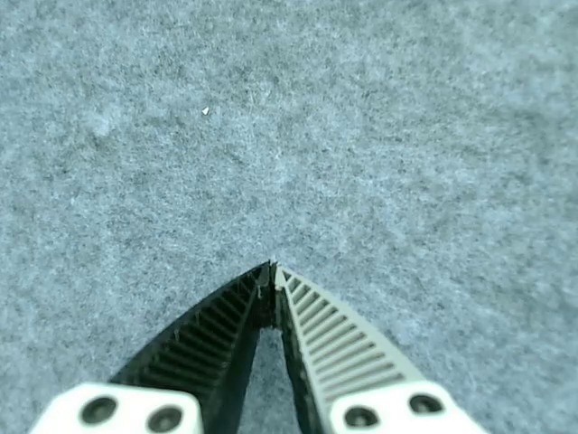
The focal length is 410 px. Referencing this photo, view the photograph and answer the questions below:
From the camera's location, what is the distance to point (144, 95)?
137 mm

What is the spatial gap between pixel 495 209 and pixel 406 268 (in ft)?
0.096

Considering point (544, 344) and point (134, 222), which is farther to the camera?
point (134, 222)

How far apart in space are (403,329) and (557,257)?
0.151ft

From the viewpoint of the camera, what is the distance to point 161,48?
0.137m

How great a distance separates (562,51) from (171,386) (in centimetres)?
13.0

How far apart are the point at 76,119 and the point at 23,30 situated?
4.3 cm

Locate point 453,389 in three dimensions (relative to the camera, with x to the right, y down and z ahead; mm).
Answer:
(46, 47, 113)

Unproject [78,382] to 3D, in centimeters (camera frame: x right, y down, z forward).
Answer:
(-7.1, 5.5, 13.8)

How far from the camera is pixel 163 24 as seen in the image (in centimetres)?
13.7

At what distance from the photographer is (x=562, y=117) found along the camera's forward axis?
0.112 metres

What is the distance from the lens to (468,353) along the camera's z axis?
0.114 meters

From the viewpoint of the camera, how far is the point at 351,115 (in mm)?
123

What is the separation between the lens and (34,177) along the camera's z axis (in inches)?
5.74

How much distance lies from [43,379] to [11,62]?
115 mm

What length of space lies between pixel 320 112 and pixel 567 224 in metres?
0.076

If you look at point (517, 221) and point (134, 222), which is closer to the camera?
point (517, 221)

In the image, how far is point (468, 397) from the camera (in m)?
0.113

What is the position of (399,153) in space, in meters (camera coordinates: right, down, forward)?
(0.033, -0.019, 0.120)

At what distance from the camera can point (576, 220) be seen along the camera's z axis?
0.362 feet
